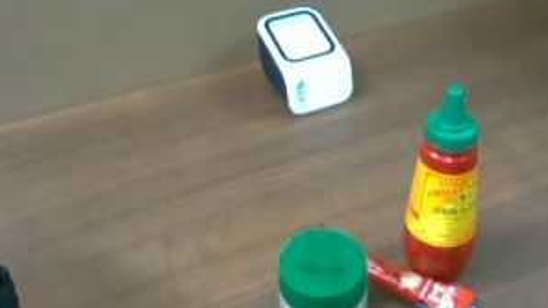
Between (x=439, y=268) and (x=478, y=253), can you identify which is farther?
(x=478, y=253)

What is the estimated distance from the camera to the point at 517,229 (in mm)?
567

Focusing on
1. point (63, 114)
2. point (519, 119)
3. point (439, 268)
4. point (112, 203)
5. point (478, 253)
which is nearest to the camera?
point (439, 268)

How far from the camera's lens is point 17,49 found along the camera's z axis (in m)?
0.718

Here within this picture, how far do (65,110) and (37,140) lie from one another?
0.063 metres

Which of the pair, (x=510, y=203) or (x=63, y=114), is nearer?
(x=510, y=203)

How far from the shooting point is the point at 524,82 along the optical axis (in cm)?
76.0

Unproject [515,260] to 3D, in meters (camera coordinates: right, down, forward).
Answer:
(0.216, 0.095, 0.538)

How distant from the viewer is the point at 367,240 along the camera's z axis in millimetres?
572

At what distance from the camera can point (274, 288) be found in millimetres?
536

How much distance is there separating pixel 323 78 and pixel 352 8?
0.195m

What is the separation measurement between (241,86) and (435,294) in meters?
0.398

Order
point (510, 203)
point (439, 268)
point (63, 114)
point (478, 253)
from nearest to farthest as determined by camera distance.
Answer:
point (439, 268)
point (478, 253)
point (510, 203)
point (63, 114)

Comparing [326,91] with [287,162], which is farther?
[326,91]

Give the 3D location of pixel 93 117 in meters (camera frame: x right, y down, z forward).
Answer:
(-0.223, -0.047, 0.762)

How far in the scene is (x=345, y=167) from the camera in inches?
25.69

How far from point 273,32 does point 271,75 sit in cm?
5.6

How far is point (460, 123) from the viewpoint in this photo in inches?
17.40

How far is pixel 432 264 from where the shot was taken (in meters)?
0.511

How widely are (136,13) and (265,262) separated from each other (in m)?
0.369

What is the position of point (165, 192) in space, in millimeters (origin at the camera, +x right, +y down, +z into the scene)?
(-112, 38, 644)

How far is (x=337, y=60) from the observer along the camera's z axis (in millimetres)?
723

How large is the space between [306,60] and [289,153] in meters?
0.120
